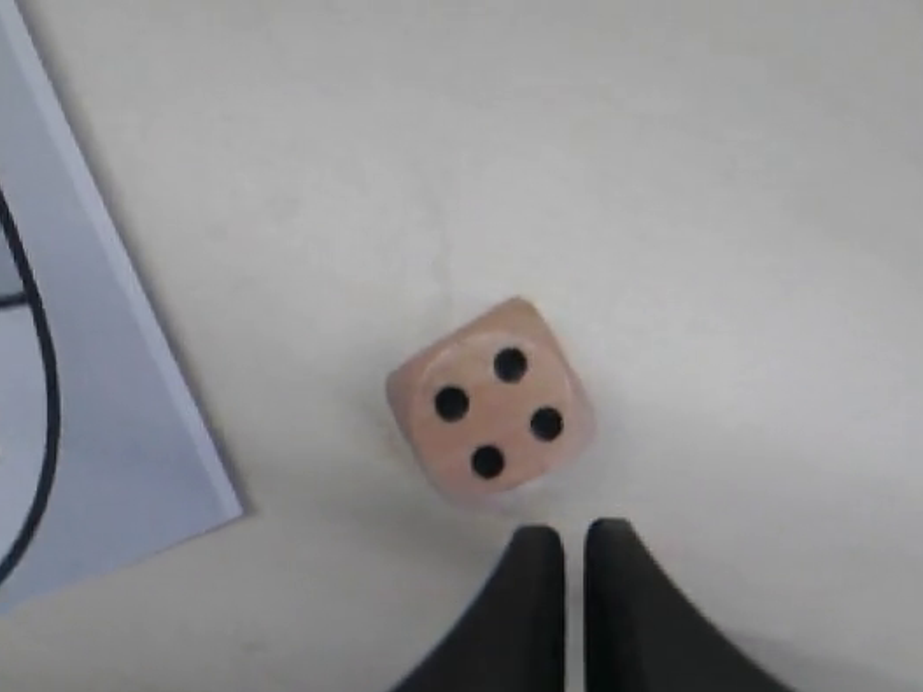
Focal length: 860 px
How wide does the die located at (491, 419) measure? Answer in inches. ~1.1 inches
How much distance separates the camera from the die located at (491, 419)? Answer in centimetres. ~14.0 centimetres
